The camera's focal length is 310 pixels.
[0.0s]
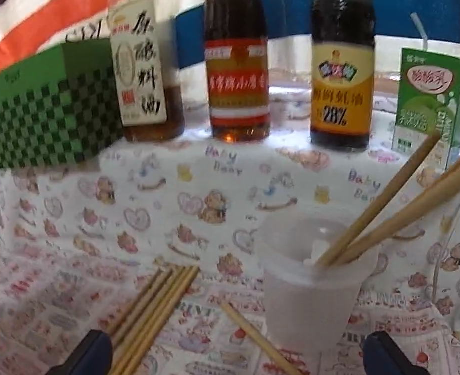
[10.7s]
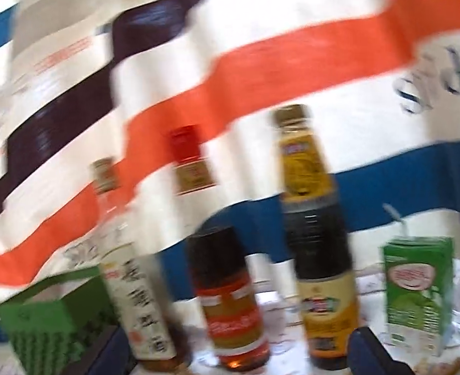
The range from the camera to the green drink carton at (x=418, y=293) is twenty-two centimetres.
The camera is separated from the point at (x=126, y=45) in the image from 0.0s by twenty-eight centimetres.
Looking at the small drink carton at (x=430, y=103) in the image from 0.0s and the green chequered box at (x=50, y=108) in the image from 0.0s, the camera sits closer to the small drink carton.
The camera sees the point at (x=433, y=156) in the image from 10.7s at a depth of twenty-four centimetres.
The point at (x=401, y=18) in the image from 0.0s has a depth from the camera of twenty-four centimetres.
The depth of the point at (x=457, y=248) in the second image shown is twenty-two centimetres.
